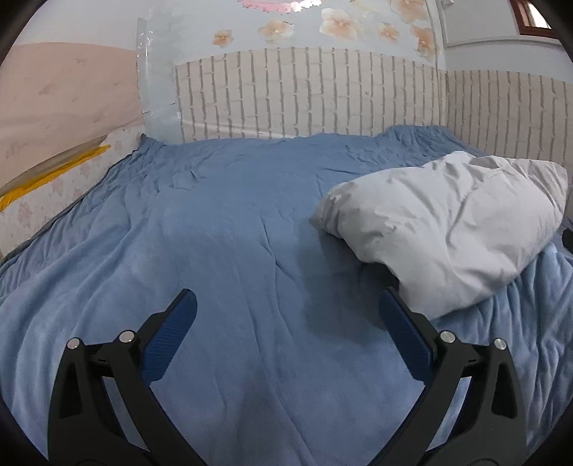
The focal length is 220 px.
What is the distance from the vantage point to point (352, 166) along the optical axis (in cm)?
71.3

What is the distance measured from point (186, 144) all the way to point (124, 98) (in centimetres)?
51.1

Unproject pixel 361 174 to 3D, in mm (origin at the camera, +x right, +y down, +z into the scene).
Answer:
(233, -169, 638)

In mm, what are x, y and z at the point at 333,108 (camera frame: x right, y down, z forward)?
(288, -725, 1159)

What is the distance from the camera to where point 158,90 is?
3.344 feet

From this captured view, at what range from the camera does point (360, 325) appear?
0.206 meters

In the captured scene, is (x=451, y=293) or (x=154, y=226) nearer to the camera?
(x=451, y=293)

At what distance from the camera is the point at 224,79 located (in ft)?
3.429

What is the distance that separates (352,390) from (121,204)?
677 millimetres

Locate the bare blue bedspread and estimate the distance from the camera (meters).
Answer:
(215, 233), 0.319 meters

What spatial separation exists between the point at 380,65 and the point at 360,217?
4.408 ft

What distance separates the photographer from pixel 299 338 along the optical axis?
0.197m

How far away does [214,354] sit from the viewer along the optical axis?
0.175 metres

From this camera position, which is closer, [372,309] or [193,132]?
[372,309]

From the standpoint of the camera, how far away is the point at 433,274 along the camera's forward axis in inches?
5.93

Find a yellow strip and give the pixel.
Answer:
(55, 175)

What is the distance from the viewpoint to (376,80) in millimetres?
1047

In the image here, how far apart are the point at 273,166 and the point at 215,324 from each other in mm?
593

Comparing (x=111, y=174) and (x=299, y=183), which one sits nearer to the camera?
(x=299, y=183)
